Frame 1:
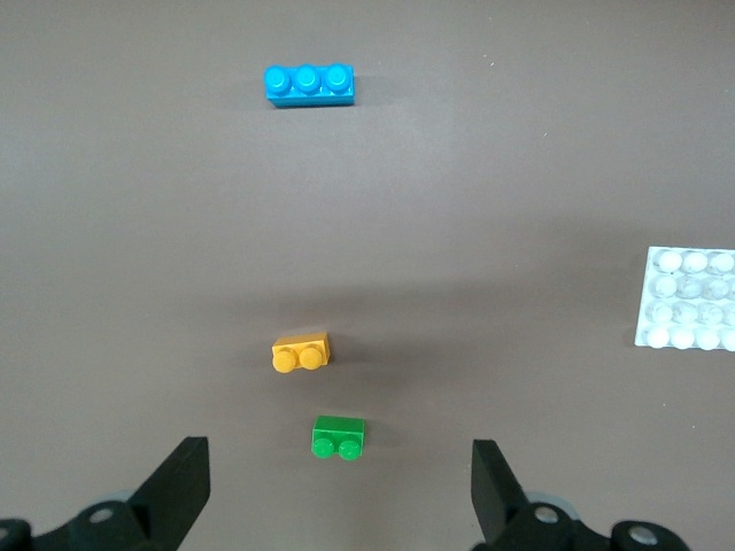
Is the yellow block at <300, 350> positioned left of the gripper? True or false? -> True.
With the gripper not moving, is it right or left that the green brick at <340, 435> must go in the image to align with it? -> right
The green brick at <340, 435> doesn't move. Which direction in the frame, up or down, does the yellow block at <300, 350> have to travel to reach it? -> down
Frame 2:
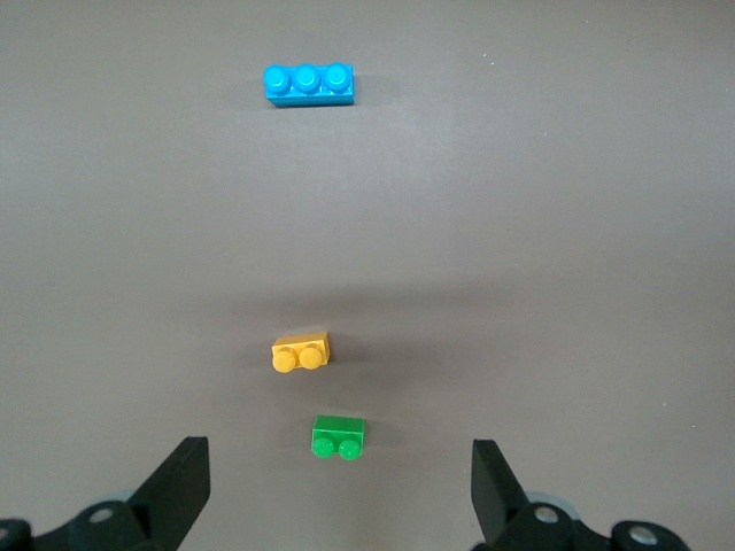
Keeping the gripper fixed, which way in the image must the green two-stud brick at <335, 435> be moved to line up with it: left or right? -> right
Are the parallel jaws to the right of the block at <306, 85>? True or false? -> True.
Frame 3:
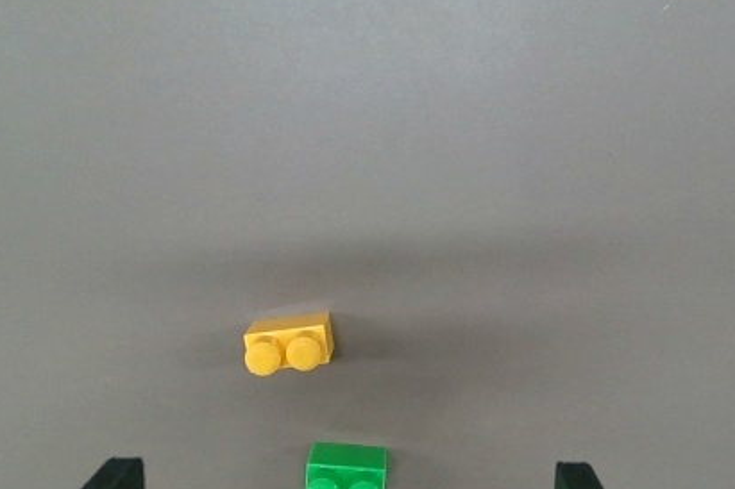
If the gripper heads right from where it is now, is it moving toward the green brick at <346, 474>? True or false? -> False.
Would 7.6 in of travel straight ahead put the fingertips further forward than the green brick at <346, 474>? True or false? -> False.
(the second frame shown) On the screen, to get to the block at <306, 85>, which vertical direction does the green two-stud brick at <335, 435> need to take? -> up
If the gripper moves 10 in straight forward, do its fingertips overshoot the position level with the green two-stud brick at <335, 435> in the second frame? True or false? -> False.
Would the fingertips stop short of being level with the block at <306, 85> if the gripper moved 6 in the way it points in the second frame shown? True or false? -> True.
